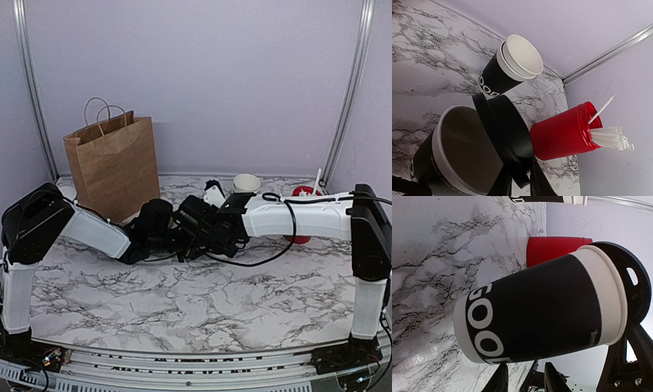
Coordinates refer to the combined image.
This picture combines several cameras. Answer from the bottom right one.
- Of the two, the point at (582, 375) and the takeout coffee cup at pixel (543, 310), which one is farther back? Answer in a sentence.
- Of the pair the point at (582, 375) and the takeout coffee cup at pixel (543, 310), the one farther out is the point at (582, 375).
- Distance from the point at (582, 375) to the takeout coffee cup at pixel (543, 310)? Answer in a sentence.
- A string stretched from the takeout coffee cup at pixel (543, 310) to the point at (582, 375) would measure 78.6 centimetres.
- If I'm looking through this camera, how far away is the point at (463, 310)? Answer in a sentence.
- In camera coordinates, the point at (463, 310) has a depth of 8.4 centimetres.
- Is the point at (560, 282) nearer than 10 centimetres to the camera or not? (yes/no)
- Yes.
